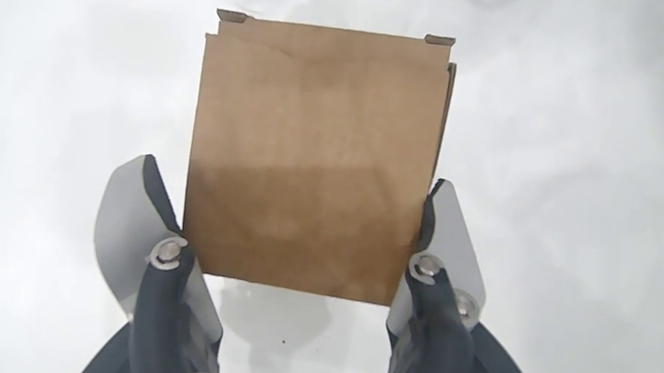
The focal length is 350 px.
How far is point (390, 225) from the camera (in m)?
0.107
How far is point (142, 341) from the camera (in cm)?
7.0
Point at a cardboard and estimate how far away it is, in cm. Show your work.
Location: (319, 128)
Endpoints: (298, 290), (334, 29)
Apparent size = √((334 − 298)² + (290 − 29)²) = 263 px
Real size ≈ 8.3 cm
Depth = focal length × real size / apparent size = 350 × 8.3 / 263 = 11.0 cm
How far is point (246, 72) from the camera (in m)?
0.111
